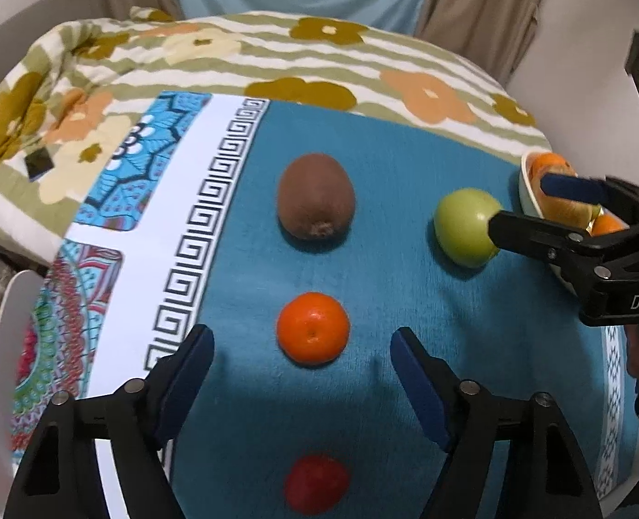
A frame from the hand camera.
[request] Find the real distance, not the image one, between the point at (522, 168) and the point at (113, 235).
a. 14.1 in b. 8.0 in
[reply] a
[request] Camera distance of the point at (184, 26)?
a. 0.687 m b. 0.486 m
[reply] a
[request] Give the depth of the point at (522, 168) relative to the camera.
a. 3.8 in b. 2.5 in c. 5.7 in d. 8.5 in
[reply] d
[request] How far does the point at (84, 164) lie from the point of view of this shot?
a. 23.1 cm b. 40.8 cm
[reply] b
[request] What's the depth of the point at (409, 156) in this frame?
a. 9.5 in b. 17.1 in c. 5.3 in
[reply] a
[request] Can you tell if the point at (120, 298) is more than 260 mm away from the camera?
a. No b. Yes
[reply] a
